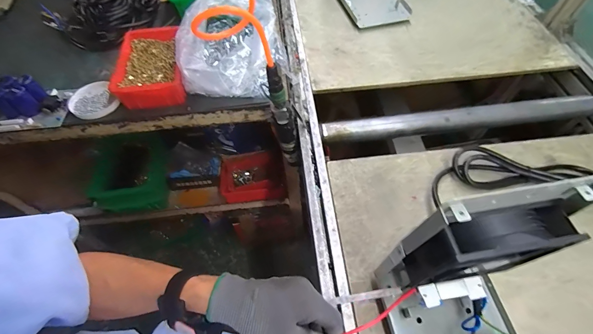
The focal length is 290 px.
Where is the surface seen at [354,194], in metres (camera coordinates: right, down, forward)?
(0.100, 0.048, 0.502)

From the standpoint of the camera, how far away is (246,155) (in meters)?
0.960

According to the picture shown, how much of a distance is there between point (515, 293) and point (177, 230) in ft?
3.917

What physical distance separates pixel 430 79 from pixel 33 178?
1.158 meters

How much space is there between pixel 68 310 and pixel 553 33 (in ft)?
3.499

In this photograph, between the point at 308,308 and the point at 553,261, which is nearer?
the point at 308,308

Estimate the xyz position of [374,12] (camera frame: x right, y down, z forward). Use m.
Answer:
(0.207, -0.408, 0.771)

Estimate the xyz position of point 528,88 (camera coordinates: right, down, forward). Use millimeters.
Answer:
(674, -229, 846)

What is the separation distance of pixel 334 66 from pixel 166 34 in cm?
39.5

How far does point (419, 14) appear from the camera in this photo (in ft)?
2.587

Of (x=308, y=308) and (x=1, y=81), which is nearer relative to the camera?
(x=308, y=308)

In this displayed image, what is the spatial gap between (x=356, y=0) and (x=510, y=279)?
0.763 meters

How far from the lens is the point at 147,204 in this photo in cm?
92.4

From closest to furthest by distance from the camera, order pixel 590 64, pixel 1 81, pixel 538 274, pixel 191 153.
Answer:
pixel 538 274 → pixel 1 81 → pixel 590 64 → pixel 191 153

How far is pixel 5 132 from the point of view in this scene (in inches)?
22.89

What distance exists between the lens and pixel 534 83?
835mm

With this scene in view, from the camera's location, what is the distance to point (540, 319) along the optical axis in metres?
0.397

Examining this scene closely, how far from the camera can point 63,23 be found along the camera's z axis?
2.567ft

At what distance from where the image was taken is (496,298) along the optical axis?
15.23 inches

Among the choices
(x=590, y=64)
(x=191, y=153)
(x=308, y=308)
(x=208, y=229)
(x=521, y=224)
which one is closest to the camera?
(x=521, y=224)

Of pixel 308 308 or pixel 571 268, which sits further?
pixel 571 268

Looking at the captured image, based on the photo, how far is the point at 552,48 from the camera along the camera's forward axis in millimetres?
688

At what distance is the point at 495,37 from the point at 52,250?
94.1 centimetres
